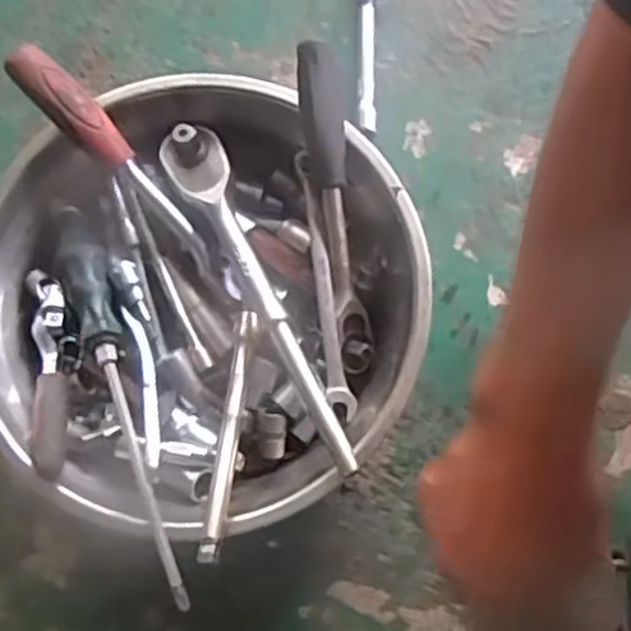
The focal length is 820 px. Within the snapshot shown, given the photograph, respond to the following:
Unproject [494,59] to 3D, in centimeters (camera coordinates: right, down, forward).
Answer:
(12.9, -18.3, 59.2)

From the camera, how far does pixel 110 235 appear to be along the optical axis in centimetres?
53.7

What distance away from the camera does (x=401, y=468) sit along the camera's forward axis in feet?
1.708

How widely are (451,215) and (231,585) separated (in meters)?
0.284

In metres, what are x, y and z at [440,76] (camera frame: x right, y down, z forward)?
(0.089, -0.171, 0.591)

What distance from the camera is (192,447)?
1.552 ft

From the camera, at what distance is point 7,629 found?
0.504 meters

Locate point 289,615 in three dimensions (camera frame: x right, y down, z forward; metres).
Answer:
(-0.016, 0.186, 0.499)

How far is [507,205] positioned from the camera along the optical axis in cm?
56.0

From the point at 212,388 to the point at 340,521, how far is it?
0.118 metres

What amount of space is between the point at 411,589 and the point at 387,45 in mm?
377

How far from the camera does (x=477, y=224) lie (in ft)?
1.832

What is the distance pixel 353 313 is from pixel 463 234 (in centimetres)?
11.3

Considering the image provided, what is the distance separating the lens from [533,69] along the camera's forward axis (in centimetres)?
58.6

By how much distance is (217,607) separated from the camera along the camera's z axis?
49.8 centimetres

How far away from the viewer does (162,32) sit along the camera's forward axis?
0.590 m

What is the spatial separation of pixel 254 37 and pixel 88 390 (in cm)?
28.0

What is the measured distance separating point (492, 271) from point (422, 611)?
225mm
